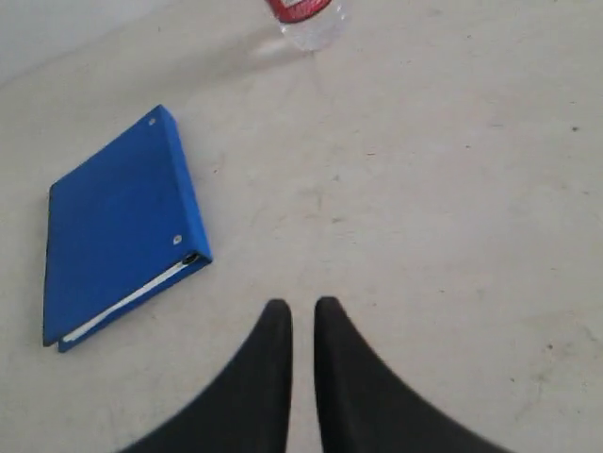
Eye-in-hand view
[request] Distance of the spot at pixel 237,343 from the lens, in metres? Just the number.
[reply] 0.305
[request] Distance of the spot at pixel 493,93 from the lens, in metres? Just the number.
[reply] 0.309
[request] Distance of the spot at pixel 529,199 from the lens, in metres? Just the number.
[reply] 0.261
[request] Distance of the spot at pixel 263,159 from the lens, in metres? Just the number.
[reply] 0.386
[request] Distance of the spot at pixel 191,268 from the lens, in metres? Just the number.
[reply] 0.351
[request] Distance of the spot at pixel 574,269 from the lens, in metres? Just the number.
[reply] 0.233
